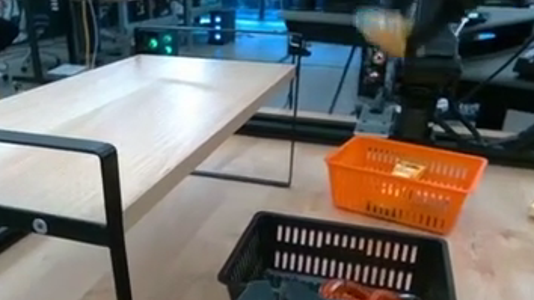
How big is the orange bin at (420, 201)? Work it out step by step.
Actual size: about 14.2 cm
Edges: (329, 170), (466, 196)
Size in the image = sqrt((466 - 329)^2 + (196 - 170)^2) = 139 px
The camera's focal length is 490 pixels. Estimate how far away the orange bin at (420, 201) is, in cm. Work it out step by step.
Depth = focal length * actual size / size in the image = 490 * 14.2 / 139 = 50.1 cm
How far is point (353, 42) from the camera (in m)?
1.13
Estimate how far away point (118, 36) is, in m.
3.84
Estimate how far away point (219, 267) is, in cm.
45.4
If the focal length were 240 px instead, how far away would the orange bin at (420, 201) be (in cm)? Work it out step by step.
Depth = focal length * actual size / size in the image = 240 * 14.2 / 139 = 24.5 cm
